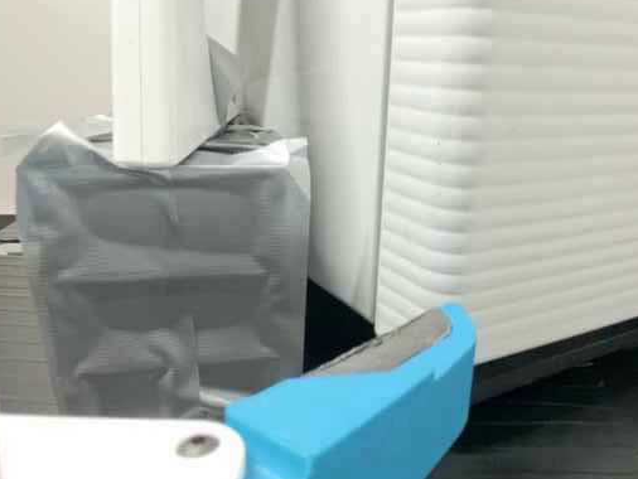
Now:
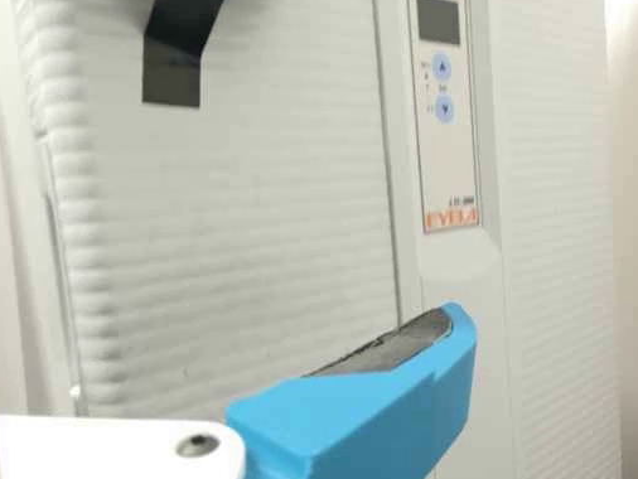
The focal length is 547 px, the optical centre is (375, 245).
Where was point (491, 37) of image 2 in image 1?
out of view
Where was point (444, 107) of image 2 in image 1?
out of view
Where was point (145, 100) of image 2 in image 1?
out of view
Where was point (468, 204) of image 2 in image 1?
out of view
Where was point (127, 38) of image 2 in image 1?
out of view
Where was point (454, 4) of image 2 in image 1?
out of view
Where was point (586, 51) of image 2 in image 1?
out of view
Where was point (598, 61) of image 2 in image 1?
out of view
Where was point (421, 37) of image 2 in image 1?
out of view
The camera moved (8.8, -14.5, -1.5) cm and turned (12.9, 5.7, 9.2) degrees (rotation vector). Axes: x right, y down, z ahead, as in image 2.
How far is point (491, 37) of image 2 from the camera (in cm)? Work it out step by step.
In image 1: out of view, so can't triangulate
Estimated depth: about 22.2 cm
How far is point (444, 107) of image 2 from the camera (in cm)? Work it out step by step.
In image 1: out of view, so can't triangulate
Estimated depth: about 21.0 cm
